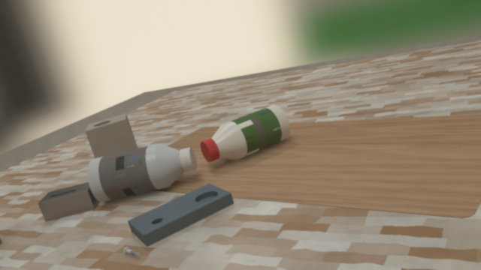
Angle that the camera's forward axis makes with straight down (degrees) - 75°
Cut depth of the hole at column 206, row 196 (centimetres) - 0.6 cm
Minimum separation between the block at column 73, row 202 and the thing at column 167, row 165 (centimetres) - 0.6 cm
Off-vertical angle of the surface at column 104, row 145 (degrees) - 0°
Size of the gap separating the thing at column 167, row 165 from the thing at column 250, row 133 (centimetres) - 1.6 cm
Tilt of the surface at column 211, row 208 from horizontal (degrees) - 90°
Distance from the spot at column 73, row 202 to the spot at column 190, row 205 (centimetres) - 19.1 cm
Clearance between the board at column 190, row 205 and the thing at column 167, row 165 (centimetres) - 5.1 cm
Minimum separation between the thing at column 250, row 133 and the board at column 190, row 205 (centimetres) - 7.2 cm
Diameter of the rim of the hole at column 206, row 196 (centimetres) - 2.6 cm
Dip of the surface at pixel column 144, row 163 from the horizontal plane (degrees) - 59°
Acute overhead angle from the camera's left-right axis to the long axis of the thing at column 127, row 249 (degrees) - 43°
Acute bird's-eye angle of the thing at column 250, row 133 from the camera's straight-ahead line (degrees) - 65°
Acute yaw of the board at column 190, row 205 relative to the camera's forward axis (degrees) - 63°
